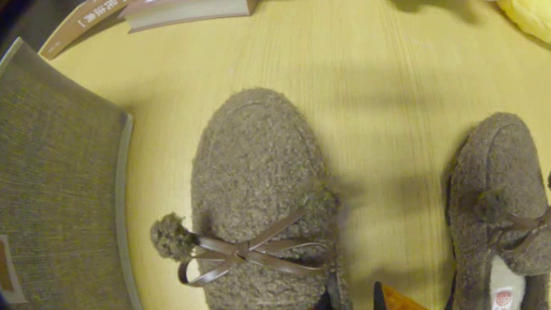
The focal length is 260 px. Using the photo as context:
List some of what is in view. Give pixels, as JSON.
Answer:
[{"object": "yellow plush", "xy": [540, 8]}, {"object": "woven grey storage box", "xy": [50, 209]}]

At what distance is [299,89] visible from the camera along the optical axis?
0.721 feet

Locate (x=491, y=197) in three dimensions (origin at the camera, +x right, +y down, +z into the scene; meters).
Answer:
(0.122, 0.025, 0.113)

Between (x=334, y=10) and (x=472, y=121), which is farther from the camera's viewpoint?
(x=334, y=10)

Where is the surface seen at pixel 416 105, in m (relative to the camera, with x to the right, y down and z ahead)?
(0.119, -0.053, 0.206)

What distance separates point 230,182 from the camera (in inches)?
5.47

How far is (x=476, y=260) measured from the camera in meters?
0.111

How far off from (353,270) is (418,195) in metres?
0.084

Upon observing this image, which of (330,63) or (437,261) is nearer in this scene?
(437,261)

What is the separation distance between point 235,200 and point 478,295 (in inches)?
6.15

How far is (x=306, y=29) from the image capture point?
0.799ft

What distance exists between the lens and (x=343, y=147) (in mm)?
200

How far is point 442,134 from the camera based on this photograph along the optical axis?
194 mm

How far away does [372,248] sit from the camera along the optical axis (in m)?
0.171

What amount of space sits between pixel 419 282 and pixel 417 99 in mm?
181

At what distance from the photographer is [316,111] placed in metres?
0.212

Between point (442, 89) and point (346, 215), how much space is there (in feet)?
0.543

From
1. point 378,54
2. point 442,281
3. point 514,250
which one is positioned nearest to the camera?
point 514,250
